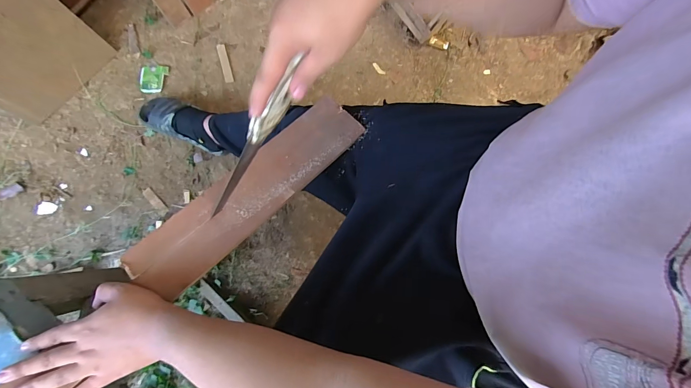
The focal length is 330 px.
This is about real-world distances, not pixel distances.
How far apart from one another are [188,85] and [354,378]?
41.35 inches

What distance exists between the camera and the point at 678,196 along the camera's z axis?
195mm

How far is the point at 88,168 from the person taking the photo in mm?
1016

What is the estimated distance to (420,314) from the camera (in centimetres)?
38.5

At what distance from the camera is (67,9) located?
907 millimetres

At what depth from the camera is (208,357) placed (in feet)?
1.107

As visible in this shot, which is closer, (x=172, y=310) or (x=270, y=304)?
(x=172, y=310)

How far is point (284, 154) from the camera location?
54.3 centimetres

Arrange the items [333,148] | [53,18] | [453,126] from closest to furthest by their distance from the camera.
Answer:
1. [453,126]
2. [333,148]
3. [53,18]

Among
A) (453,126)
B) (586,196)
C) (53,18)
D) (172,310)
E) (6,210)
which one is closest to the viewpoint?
(586,196)

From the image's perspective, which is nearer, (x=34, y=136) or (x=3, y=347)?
(x=3, y=347)

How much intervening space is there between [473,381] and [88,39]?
4.145ft

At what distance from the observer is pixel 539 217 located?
0.961ft

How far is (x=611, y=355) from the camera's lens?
0.184 meters

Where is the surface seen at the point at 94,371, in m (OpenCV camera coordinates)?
(-0.298, 0.211, 0.397)

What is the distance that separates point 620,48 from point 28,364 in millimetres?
687

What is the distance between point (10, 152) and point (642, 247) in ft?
4.734

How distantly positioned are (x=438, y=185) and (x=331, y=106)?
9.39 inches

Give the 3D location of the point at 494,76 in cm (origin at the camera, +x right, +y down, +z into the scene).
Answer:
(47.4, -37.3, 106.4)

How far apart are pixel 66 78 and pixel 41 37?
0.120 m

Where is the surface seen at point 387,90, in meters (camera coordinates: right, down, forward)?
(0.134, -0.328, 1.060)

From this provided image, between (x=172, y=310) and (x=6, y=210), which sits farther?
(x=6, y=210)

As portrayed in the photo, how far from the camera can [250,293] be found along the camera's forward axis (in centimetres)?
97.3
